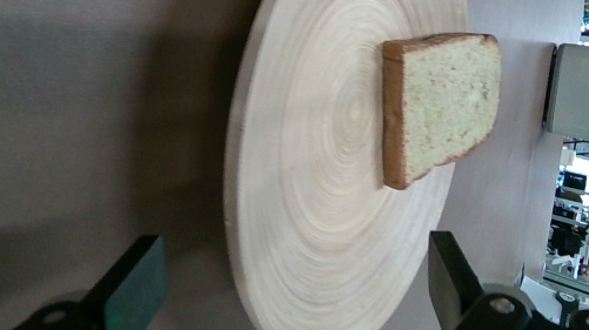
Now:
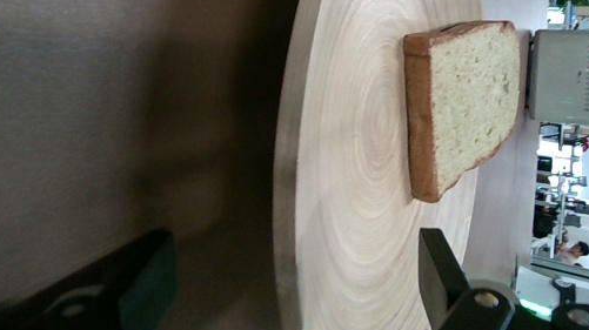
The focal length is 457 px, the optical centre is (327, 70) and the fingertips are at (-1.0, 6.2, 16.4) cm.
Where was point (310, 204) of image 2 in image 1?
[268, 169]
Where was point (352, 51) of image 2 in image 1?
[324, 51]
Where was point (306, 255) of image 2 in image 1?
[257, 208]
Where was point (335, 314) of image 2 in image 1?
[288, 262]
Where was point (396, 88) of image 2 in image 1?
[372, 86]
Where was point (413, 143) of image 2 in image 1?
[386, 136]
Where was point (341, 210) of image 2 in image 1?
[304, 182]
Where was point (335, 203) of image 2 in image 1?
[299, 175]
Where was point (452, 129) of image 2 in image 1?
[423, 127]
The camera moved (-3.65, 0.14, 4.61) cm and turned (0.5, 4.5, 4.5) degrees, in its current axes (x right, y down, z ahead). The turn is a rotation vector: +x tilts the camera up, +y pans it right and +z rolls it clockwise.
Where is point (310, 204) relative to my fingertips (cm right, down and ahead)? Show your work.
In image 1: (268, 169)
Lens distortion: small
Without the rotation = (268, 169) rotated by (-0.5, -4.5, -4.5) degrees = (239, 180)
Shift in x = 239 - 310 = -71 px
Pixels from centre = 239 - 327 = -88 px
Depth = (focal length * move right - pixels from centre * move ahead) / shift = (457 * (-3.65) - (-88) * 4.61) / (-71) = (-1668.05 - (-405.68)) / (-71) = -1262.37 / (-71) = 17.8 cm
Right of the camera = (x - centre x) * depth / focal length = (310 - 327) * 17.8 / 457 = -0.7 cm
Down from the camera = (y - centre y) * depth / focal length = (204 - 70) * 17.8 / 457 = 5.2 cm
From the fingertips = (right, down, depth) - fingertips = (-0.7, 5.2, 17.8) - (-1.0, 6.2, 16.4) = (0.3, -1.0, 1.4) cm
Would closing now pinch that exact spot? maybe
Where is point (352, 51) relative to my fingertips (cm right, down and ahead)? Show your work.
In image 1: (324, 51)
Lens distortion: small
Without the rotation = (324, 51) rotated by (-0.5, -4.5, -4.5) degrees = (287, 57)
Shift in x = 287 - 352 = -65 px
Pixels from centre = 287 - 327 = -40 px
Depth = (focal length * move right - pixels from centre * move ahead) / shift = (457 * (-3.65) - (-40) * 4.61) / (-65) = (-1668.05 - (-184.4)) / (-65) = -1483.65 / (-65) = 22.8 cm
Right of the camera = (x - centre x) * depth / focal length = (352 - 327) * 22.8 / 457 = 1.2 cm
Down from the camera = (y - centre y) * depth / focal length = (51 - 70) * 22.8 / 457 = -0.9 cm
From the fingertips = (right, down, depth) - fingertips = (1.2, -0.9, 22.8) - (-1.0, 6.2, 16.4) = (2.2, -7.1, 6.4) cm
Would closing now pinch that exact spot? no
